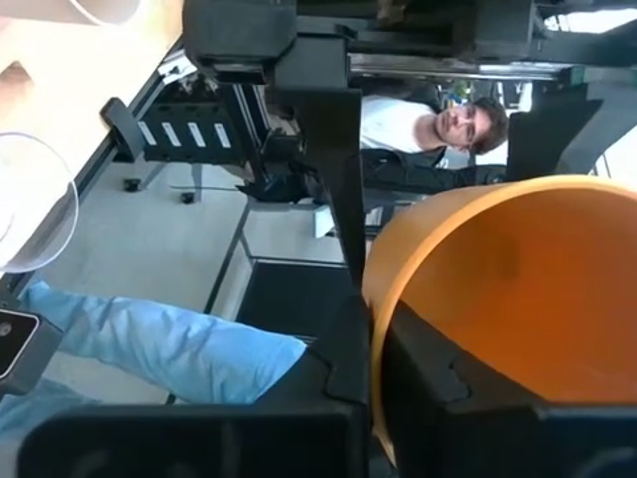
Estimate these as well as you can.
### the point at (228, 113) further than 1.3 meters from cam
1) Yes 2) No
2

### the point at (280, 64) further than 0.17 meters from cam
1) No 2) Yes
1

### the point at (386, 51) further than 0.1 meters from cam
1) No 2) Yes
2

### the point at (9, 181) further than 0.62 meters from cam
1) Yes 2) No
2

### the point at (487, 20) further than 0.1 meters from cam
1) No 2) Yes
2

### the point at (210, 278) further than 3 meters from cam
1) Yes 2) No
2

